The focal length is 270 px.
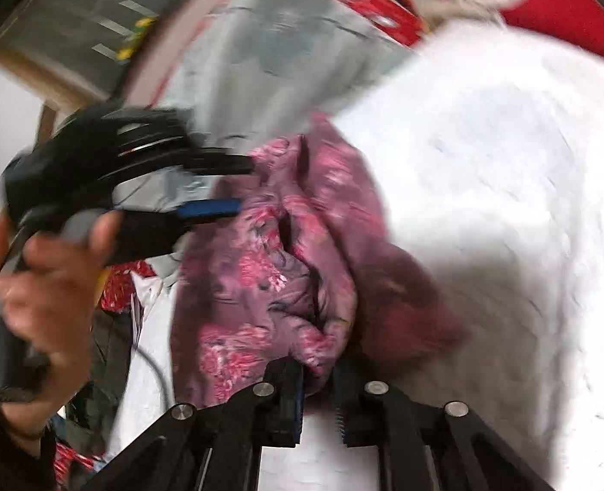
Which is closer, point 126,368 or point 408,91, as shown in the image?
point 408,91

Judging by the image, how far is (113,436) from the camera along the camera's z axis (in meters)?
0.46

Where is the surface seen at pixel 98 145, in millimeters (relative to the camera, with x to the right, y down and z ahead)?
(-105, -54, 99)

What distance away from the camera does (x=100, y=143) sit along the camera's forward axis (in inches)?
3.90

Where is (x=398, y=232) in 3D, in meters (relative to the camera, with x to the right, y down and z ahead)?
(0.057, -0.008, 0.149)

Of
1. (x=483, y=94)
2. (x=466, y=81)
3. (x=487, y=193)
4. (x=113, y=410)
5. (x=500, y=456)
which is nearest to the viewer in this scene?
(x=500, y=456)

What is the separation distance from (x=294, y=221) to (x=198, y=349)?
0.10 m

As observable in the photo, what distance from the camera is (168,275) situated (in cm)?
52.2

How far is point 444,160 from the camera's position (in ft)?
0.48

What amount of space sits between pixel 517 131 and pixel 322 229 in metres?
0.14

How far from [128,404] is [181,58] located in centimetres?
71.1

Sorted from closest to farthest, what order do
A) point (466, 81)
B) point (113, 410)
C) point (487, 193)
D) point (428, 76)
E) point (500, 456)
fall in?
point (500, 456), point (487, 193), point (466, 81), point (428, 76), point (113, 410)

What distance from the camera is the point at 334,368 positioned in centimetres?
8.8

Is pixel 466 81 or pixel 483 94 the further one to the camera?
pixel 466 81

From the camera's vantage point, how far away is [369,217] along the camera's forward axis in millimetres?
153

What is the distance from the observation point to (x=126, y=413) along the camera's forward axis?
1.385 feet

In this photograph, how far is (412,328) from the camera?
0.10 metres

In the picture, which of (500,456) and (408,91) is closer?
(500,456)

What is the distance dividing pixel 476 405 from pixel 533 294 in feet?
0.16

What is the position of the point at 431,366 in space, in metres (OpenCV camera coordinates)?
(0.055, 0.051, 0.095)

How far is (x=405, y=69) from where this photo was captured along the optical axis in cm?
25.9

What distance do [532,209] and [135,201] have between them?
1.837ft

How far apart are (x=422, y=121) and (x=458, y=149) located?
5.7 cm
